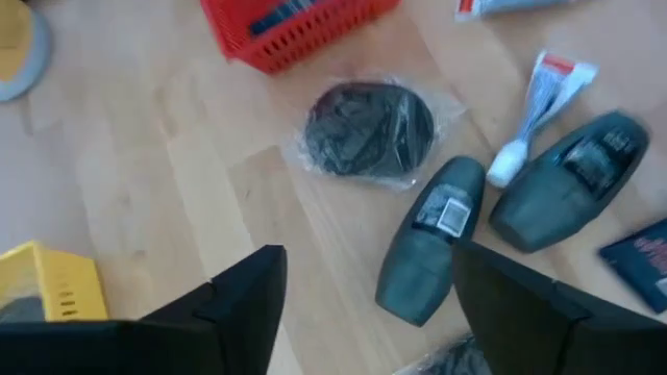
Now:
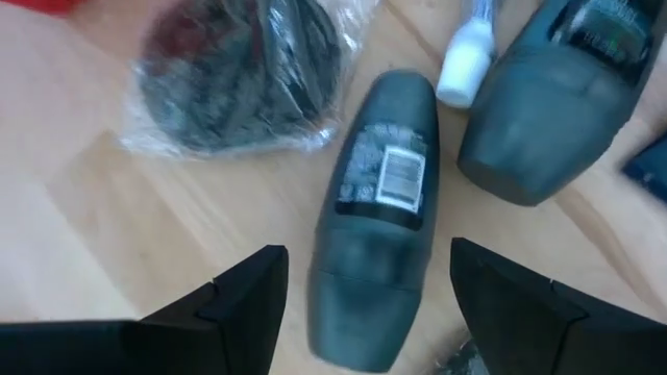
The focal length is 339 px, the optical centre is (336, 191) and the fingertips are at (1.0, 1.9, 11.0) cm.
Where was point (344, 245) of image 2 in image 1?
[412, 245]
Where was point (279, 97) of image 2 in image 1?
[391, 154]
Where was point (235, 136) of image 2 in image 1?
[356, 170]
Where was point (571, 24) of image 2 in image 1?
[568, 156]
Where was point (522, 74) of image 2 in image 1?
[536, 177]
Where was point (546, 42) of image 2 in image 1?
[553, 163]
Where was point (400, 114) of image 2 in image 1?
[461, 181]
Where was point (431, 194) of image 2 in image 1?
[469, 231]
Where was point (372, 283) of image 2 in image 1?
[424, 268]
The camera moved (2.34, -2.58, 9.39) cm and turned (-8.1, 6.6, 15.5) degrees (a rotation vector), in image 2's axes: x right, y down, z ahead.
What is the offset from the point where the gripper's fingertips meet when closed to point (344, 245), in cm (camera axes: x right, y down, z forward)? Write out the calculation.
Same point in image 1: (412, 245)
Lens distortion: small
Corrected for the turn = (412, 245) rotated by (8.1, -6.6, -15.5) degrees = (377, 180)
Parallax in y = 180 - 245 = -65 px
Pixels from centre = 180 - 191 = -11 px
Depth = (focal length * move down - pixels from centre * move ahead) / parallax = (339 * (-2.58) - (-11) * 9.39) / (-65) = (-874.62 - (-103.29)) / (-65) = -771.33 / (-65) = 11.9 cm
Right of the camera = (x - centre x) * depth / focal length = (344 - 336) * 11.9 / 339 = 0.3 cm
Down from the camera = (y - centre y) * depth / focal length = (245 - 191) * 11.9 / 339 = 1.9 cm
Offset = (right, down, depth) - fingertips = (0.3, 1.9, 11.9) - (1.0, 1.9, 11.0) = (-0.7, 0.0, 0.9) cm
Between the fingers? maybe
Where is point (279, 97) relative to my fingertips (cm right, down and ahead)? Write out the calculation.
Same point in image 1: (391, 154)
Lens distortion: small
Corrected for the turn = (391, 154) rotated by (8.1, -6.6, -15.5) degrees = (334, 97)
Parallax in x = 334 - 279 = 55 px
Pixels from centre = 334 - 336 = -2 px
Depth = (focal length * move right - pixels from centre * move ahead) / parallax = (339 * 2.34 - (-2) * 9.39) / 55 = (793.26 - (-18.78)) / 55 = 812.04 / 55 = 14.8 cm
Right of the camera = (x - centre x) * depth / focal length = (279 - 336) * 14.8 / 339 = -2.5 cm
Down from the camera = (y - centre y) * depth / focal length = (97 - 191) * 14.8 / 339 = -4.1 cm
Offset = (right, down, depth) - fingertips = (-2.5, -4.1, 14.8) - (1.0, 1.9, 11.0) = (-3.5, -6.0, 3.8) cm
Between the fingers? no
